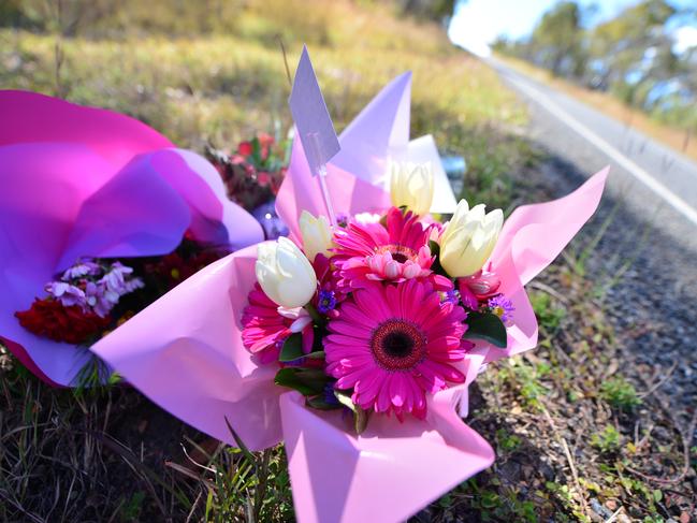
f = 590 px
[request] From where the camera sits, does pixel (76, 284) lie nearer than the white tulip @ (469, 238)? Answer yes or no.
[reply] no
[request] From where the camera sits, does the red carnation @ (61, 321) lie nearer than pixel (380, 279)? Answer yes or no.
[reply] no
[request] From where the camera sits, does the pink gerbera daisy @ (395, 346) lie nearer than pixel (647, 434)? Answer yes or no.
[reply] yes
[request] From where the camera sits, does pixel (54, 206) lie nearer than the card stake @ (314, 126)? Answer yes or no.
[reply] no
